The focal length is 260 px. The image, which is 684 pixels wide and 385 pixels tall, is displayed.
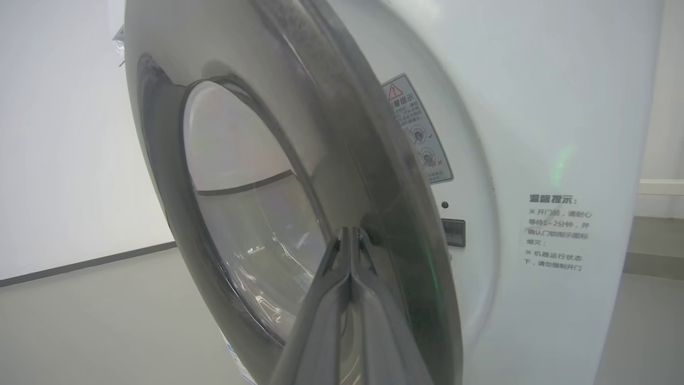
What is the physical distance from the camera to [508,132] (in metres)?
0.160

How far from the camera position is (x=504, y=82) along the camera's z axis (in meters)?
0.147

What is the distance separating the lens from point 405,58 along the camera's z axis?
183 mm

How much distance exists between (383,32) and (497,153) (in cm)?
11.5

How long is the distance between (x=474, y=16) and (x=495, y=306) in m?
0.205

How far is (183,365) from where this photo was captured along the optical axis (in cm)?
75.0

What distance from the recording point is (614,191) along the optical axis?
133 millimetres

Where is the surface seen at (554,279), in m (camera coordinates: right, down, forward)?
(0.144, 0.045, 0.168)

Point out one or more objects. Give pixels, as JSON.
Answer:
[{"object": "warning sticker", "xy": [420, 134]}]

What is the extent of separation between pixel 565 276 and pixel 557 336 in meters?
0.053

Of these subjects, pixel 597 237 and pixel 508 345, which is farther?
pixel 508 345

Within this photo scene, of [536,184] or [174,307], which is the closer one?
[536,184]

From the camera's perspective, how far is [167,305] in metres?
1.007

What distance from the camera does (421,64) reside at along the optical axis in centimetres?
18.0

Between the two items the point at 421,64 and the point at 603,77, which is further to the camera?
the point at 421,64

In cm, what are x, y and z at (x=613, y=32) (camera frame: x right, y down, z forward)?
(12.8, -8.4, 11.1)

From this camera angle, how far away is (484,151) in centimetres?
17.5
